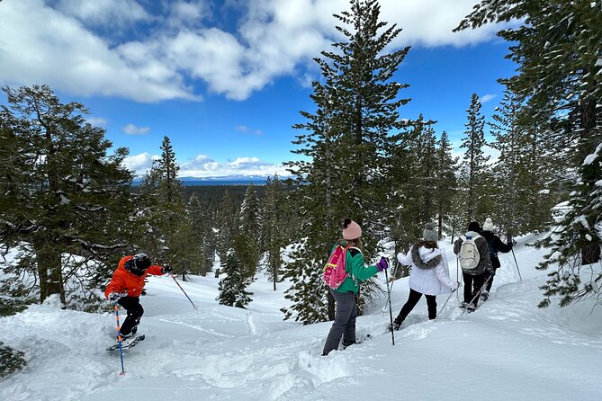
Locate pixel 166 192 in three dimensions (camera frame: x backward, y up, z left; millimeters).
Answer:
(-27781, 737, 12918)

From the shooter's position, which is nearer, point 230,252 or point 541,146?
point 541,146

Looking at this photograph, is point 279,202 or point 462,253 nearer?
point 462,253

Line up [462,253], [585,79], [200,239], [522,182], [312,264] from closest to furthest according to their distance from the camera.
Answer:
[585,79]
[462,253]
[312,264]
[522,182]
[200,239]

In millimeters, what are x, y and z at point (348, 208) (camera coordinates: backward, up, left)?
(-11062, -293, -1830)

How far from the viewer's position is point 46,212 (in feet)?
30.0

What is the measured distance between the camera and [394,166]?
1270 cm

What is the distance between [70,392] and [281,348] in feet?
11.1

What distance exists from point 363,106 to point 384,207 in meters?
4.59

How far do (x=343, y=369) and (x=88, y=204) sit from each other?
10.5 metres

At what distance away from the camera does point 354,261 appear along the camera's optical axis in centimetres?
468

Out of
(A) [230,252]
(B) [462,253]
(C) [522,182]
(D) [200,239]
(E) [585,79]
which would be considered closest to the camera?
(E) [585,79]

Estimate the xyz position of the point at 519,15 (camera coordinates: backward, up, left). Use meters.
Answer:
(-8.04, 5.16, -6.10)

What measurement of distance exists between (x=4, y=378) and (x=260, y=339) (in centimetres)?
440

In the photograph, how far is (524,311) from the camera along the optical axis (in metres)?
6.36

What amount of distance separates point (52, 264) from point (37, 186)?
276 cm

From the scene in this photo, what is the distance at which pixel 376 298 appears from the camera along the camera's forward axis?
51.6 ft

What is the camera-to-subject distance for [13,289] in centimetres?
944

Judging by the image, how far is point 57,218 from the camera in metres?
9.30

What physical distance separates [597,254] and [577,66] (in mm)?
5831

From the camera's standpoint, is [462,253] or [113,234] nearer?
[462,253]

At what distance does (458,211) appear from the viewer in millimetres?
35719

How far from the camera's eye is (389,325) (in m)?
6.33
